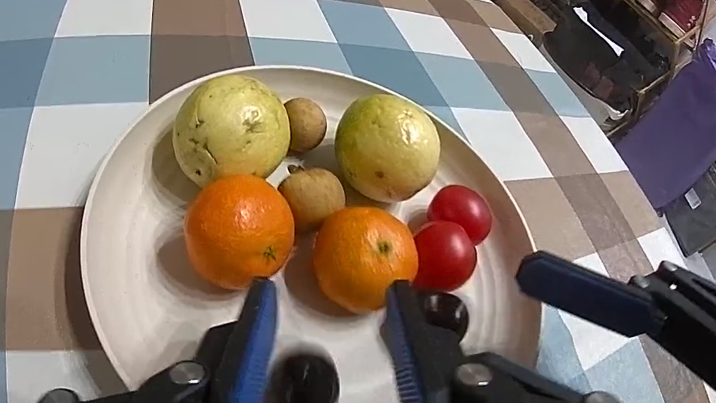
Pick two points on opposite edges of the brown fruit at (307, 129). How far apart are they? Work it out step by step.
Real span ≈ 3.0 cm
Edge pixels: (303, 97), (310, 149)
Apparent span = √((310 - 303)² + (149 - 97)²) = 52 px
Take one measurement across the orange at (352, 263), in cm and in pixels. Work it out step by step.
Real span ≈ 4.6 cm
Edge pixels: (322, 290), (401, 221)
Apparent span = √((401 - 322)² + (290 - 221)²) = 105 px
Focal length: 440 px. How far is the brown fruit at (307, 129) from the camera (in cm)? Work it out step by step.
Distance = focal length × real span / apparent span = 440 × 3.0 / 52 = 25.4 cm
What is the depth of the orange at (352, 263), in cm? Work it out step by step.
Distance = focal length × real span / apparent span = 440 × 4.6 / 105 = 19.3 cm
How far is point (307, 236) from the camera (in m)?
0.216
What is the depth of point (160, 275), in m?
0.182
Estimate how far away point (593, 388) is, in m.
0.212
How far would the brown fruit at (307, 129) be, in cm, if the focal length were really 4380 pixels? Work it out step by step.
Distance = focal length × real span / apparent span = 4380 × 3.0 / 52 = 252.7 cm
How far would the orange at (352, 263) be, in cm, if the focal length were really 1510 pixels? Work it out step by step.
Distance = focal length × real span / apparent span = 1510 × 4.6 / 105 = 66.2 cm
